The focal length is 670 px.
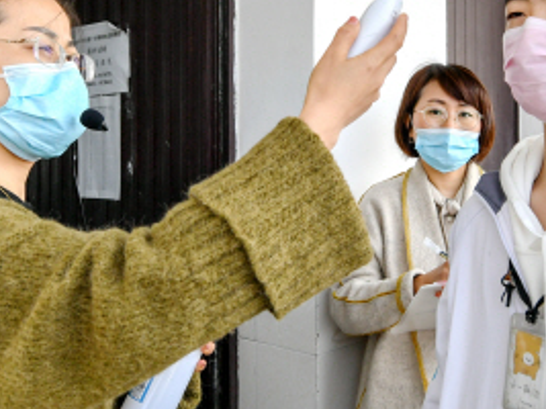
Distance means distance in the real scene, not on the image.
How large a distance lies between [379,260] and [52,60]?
99 cm

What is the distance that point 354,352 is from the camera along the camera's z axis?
193cm

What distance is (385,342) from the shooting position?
5.85ft

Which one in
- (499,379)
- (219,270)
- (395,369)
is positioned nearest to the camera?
(219,270)

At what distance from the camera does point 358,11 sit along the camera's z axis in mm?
1924

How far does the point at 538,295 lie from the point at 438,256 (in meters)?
0.78

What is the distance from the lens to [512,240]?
1.06m

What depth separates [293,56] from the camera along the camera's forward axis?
6.02ft

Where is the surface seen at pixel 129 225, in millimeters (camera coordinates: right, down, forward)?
(-469, 72, 2410)

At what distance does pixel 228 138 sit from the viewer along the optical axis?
2.02m

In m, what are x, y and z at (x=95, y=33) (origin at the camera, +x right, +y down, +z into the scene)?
(-0.61, -0.61, 2.53)

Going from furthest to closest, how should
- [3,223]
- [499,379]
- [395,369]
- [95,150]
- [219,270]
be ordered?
[95,150] → [395,369] → [499,379] → [3,223] → [219,270]

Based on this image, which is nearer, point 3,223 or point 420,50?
point 3,223

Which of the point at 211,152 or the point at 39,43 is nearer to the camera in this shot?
the point at 39,43

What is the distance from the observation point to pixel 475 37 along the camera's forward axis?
2795 mm

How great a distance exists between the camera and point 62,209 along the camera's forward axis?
9.21 feet

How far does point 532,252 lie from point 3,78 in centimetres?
87

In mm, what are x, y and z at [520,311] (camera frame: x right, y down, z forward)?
(404, 176, 1039)

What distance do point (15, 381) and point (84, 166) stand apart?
1.96 m

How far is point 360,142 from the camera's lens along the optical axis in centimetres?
199

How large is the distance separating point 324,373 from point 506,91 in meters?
1.86

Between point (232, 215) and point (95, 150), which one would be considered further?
point (95, 150)

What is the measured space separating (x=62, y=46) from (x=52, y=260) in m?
0.57
